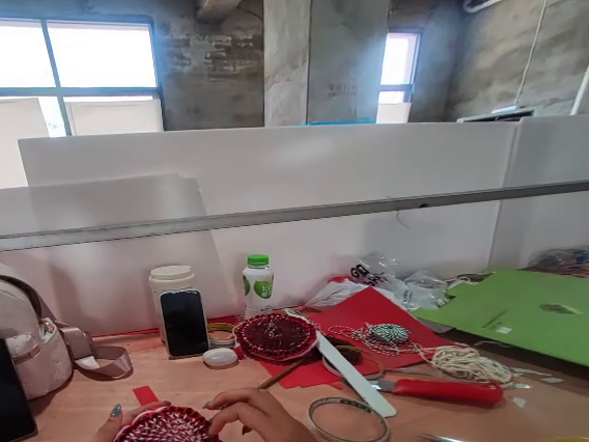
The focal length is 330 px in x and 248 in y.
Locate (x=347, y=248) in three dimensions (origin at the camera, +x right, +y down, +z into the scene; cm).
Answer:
(11.6, 8.7, 85.0)

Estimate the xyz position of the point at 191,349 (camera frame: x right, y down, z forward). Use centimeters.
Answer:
(-16.1, 28.7, 50.5)

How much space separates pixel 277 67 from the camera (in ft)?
8.212

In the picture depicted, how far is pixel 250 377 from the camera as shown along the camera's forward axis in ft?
1.494

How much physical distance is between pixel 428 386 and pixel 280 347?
0.198 m

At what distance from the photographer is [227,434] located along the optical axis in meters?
0.323

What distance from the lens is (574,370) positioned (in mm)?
589

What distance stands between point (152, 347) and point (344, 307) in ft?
1.306

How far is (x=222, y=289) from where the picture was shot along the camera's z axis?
69.3 cm

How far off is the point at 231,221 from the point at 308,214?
0.499 ft

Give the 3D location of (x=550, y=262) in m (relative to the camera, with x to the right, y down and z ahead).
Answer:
(0.705, 0.187, 1.257)

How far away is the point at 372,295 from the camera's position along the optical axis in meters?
0.719

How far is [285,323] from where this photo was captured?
21.90 inches

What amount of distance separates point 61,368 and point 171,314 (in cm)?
21.6

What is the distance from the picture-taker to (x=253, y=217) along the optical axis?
61.4cm

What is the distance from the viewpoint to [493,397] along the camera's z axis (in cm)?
47.6
